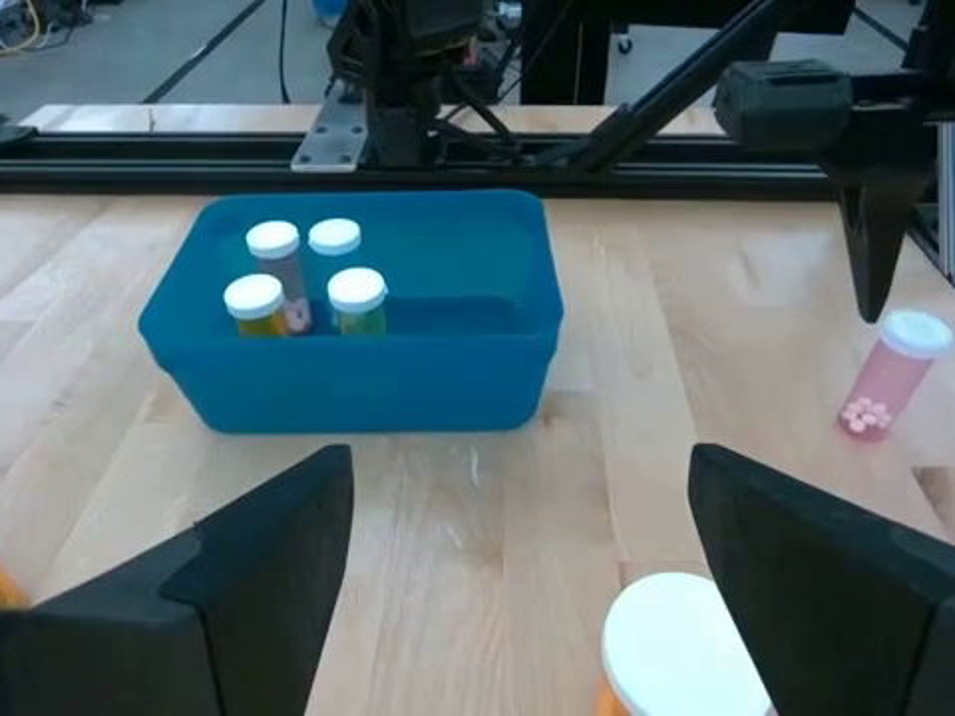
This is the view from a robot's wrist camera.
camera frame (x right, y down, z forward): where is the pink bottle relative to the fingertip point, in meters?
(0.179, -0.013, 0.176)
